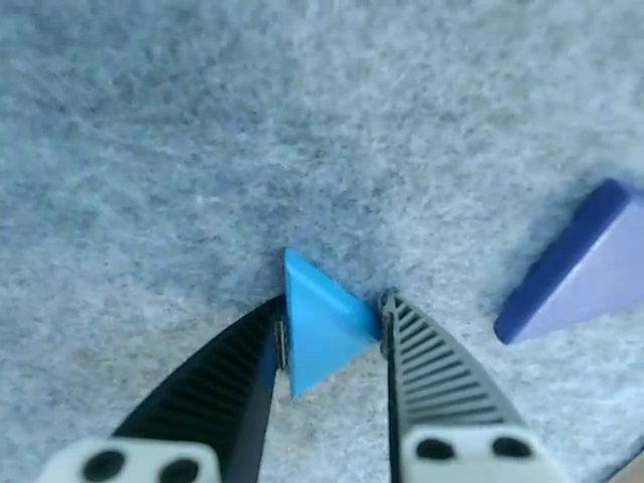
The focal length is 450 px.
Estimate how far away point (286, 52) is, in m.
0.077
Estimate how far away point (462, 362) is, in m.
0.095
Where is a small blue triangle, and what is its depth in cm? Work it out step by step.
Pixel: (334, 327)
Opposite edges: (289, 323), (376, 319)
Size in pixels = √((376 − 289)² + (323 − 319)²) = 87 px
Actual size ≈ 2.2 cm
Depth = focal length × actual size ÷ size in pixels = 450 × 2.2 ÷ 87 = 11.4 cm
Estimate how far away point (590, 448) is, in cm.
15.0
